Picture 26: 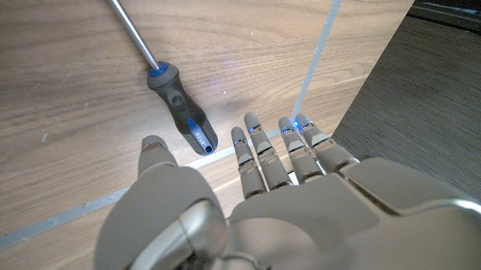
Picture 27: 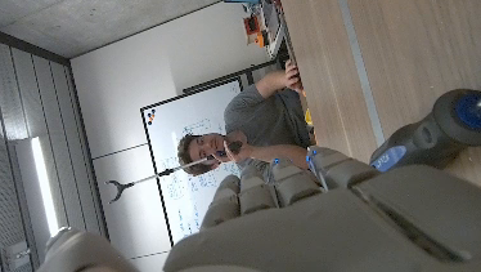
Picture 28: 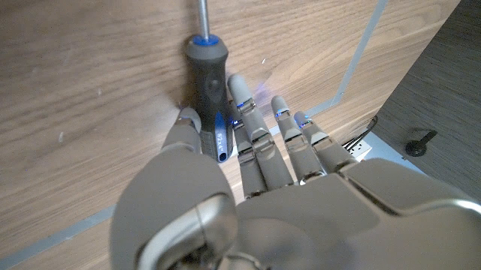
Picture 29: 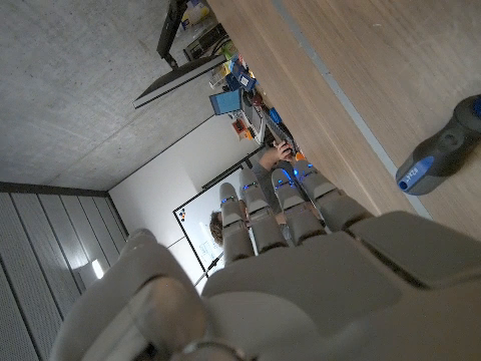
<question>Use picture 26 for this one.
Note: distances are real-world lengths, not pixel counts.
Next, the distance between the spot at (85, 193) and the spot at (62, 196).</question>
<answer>1.6 centimeters.</answer>
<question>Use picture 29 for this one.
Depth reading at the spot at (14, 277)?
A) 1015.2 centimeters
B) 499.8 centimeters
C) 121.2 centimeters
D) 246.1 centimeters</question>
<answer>C</answer>
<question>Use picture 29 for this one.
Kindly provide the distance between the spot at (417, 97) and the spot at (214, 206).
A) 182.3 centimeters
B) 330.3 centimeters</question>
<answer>A</answer>
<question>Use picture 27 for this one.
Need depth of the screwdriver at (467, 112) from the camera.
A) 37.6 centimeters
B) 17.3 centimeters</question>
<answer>B</answer>
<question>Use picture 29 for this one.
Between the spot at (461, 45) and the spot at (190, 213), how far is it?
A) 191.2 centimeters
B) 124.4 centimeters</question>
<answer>A</answer>
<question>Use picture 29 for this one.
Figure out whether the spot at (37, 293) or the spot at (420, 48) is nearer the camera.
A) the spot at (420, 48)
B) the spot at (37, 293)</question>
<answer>A</answer>
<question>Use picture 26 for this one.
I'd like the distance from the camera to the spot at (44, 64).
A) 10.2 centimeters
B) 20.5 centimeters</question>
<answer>A</answer>
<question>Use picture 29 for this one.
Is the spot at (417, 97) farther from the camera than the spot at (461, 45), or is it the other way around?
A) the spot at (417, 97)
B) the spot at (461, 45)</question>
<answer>A</answer>
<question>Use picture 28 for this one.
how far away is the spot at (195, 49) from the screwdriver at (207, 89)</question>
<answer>2.2 centimeters.</answer>
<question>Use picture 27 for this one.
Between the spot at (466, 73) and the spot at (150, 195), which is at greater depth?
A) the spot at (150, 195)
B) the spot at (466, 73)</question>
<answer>A</answer>
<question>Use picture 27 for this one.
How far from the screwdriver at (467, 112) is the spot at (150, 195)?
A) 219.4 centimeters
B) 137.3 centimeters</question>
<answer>A</answer>
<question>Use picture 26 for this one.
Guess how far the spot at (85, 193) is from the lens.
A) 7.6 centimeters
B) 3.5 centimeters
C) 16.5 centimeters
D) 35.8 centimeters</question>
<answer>C</answer>
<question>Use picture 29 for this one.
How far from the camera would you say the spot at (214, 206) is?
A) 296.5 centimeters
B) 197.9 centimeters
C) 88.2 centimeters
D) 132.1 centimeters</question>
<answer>B</answer>
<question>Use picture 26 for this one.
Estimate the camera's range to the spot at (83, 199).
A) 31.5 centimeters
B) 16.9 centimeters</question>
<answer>B</answer>
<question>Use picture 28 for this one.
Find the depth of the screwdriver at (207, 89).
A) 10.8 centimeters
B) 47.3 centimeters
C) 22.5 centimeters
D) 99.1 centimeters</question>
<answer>A</answer>
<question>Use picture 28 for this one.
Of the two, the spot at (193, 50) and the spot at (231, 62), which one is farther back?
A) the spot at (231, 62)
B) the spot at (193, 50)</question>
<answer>A</answer>
